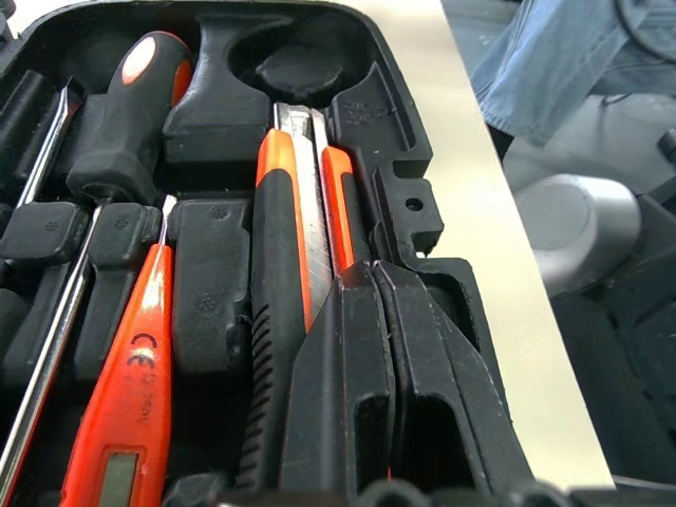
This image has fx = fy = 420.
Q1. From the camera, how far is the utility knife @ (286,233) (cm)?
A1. That's 10.6 centimeters.

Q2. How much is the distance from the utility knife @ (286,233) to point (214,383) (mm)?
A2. Close to 40 millimeters.

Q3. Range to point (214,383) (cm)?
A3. Close to 9.8 centimeters.

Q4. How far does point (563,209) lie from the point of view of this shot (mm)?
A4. About 300 millimeters from the camera.

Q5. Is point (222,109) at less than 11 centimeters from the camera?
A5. no

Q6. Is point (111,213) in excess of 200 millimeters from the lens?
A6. no

